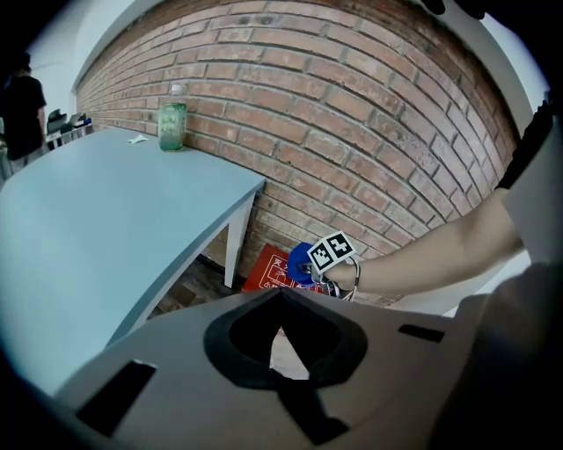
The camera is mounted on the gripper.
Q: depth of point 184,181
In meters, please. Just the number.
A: 0.246
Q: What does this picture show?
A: A wide-angle view from a gripper shows a pale blue table with a green container on it beside a brick wall, with a person's arm reaching in from the right.
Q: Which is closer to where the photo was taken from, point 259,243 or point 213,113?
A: point 213,113
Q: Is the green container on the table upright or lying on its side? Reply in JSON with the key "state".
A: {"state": "upright"}
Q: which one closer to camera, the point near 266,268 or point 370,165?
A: point 370,165
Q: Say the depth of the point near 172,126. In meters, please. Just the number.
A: 0.267
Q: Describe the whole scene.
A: A light blue table stands next to a curved-looking brick wall, with a green see-through container and a small pale scrap on top. On the right, an arm with a band and a black-and-white square marker at the wrist reaches down near a red object with white markings. A person in a dark top stands in the background on the left, and parts of the gripper fill the bottom of the view.
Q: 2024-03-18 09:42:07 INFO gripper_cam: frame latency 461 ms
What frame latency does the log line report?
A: The log line reports a frame latency of 461 ms.
